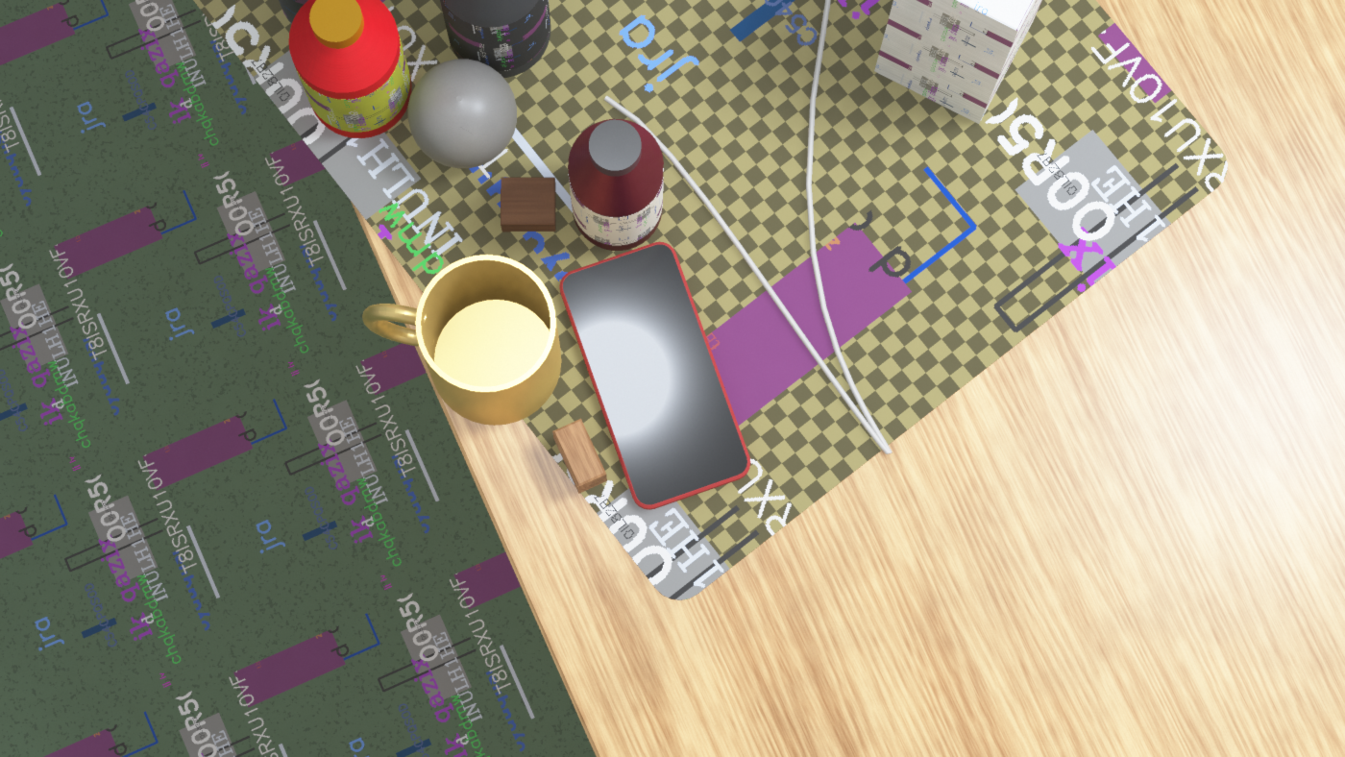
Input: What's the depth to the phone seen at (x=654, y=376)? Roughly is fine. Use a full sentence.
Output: The camera is separated from the phone seen at (x=654, y=376) by 176 centimeters.
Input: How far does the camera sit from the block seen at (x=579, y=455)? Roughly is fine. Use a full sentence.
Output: Judging by eye, the block seen at (x=579, y=455) is 173 centimeters from the camera.
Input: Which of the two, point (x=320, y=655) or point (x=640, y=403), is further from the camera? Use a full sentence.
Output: In terms of distance to the camera, between point (x=320, y=655) and point (x=640, y=403) the larger belongs to point (x=320, y=655).
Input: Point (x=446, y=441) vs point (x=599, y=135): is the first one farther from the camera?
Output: Yep.
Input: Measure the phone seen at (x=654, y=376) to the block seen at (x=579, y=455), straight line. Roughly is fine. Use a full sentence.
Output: The real-world distance between the phone seen at (x=654, y=376) and the block seen at (x=579, y=455) is approximately 7 centimeters.
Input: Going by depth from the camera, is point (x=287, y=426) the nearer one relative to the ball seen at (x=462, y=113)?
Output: Nope.
